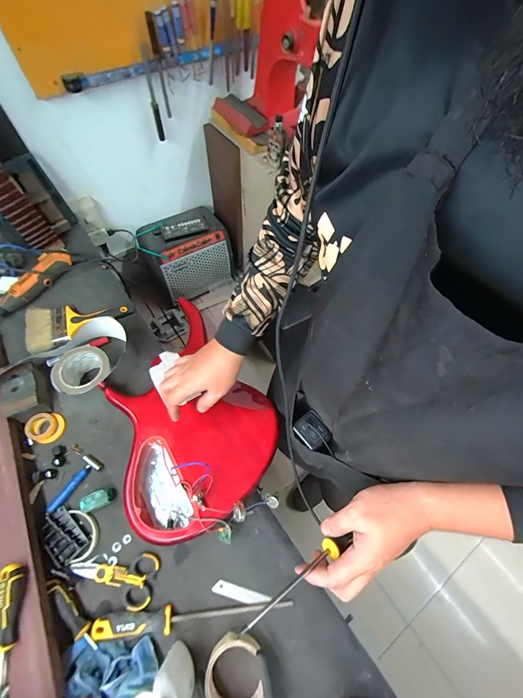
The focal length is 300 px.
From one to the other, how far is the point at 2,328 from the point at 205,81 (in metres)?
0.869

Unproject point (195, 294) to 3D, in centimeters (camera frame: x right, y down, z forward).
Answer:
(-27.4, -22.5, 125.0)

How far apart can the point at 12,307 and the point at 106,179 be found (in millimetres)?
568

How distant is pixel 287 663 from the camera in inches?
18.44

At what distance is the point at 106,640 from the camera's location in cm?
45.9

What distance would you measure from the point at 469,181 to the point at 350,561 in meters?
0.382

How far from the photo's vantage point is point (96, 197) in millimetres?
1010

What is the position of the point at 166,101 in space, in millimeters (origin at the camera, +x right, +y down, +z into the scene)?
(-261, -682, 836)

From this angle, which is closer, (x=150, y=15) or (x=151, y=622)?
(x=151, y=622)

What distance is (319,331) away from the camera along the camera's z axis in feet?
1.122

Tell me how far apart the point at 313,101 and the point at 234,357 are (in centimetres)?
32.4

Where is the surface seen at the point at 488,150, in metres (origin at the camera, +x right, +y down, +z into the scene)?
(0.115, -0.100, 0.154)

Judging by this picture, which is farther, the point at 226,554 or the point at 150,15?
the point at 150,15

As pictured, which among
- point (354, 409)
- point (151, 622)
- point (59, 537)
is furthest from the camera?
point (59, 537)

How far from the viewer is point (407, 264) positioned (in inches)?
8.29

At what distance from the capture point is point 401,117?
0.578 feet

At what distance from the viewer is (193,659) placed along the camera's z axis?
1.517 ft

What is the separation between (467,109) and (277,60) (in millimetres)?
946

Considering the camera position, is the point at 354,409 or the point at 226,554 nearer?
the point at 354,409

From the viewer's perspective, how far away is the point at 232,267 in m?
1.250

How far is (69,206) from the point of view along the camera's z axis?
3.134 ft

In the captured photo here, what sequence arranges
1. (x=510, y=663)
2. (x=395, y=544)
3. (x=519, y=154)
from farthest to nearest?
(x=510, y=663) > (x=395, y=544) > (x=519, y=154)

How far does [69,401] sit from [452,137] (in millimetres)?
748
